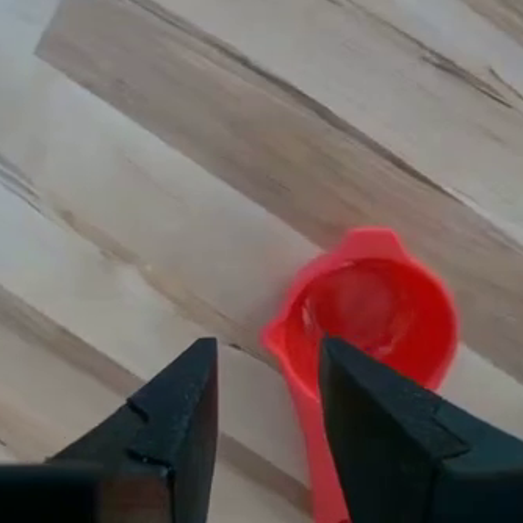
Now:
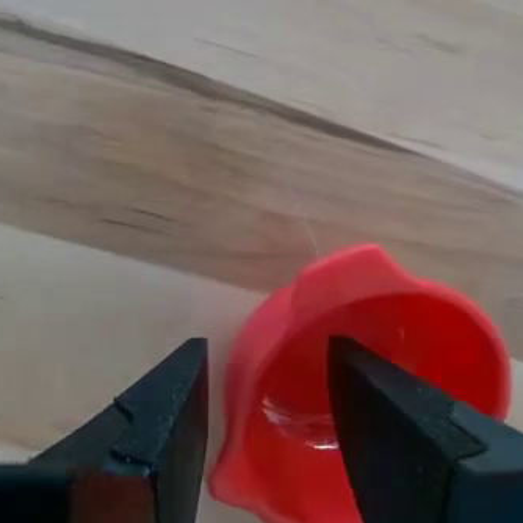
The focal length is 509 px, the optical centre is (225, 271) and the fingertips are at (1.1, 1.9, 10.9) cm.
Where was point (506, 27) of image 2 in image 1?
out of view
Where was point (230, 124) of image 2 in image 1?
[342, 146]
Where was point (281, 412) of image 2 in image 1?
[311, 319]
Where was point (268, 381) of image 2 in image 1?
[309, 303]
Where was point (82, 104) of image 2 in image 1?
[262, 110]
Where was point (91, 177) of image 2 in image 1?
[253, 152]
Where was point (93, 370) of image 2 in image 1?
[215, 263]
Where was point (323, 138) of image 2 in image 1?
[396, 171]
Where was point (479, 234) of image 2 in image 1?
[483, 263]
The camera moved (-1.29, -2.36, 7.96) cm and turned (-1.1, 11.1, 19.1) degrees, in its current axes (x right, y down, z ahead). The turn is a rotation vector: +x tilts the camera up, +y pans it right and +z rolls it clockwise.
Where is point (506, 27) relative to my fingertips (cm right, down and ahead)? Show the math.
Match in image 1: out of view, so can't triangulate
Depth ≈ 12.6 cm
Right of the camera ≈ 7.1 cm
Down from the camera ≈ -6.1 cm
From the fingertips = (right, down, depth) - fingertips = (7.1, -6.1, 12.6) - (1.1, 1.9, 10.9) = (6.0, -8.0, 1.7) cm
Would the fingertips close on that exact spot? no
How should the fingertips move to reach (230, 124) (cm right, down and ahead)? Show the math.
Match in image 1: (342, 146)
Lens distortion: small
Corrected for the turn = (342, 146) rotated by (1.1, -11.1, -19.1) degrees = (196, 123)
Parallax in x = 196 - 230 = -34 px
Pixels from centre = 196 - 225 = -29 px
Depth = (focal length · move right - pixels from centre · move ahead) / parallax = (509 · (-1.29) - (-29) · 7.96) / (-34) = (-656.61 - (-230.84)) / (-34) = -425.77 / (-34) = 12.5 cm
Right of the camera = (x - centre x) · depth / focal length = (230 - 225) · 12.5 / 509 = 0.1 cm
Down from the camera = (y - centre y) · depth / focal length = (124 - 271) · 12.5 / 509 = -3.6 cm
From the fingertips = (right, down, depth) - fingertips = (0.1, -3.6, 12.5) - (1.1, 1.9, 10.9) = (-1.0, -5.5, 1.6) cm
Would the fingertips close on that exact spot? no
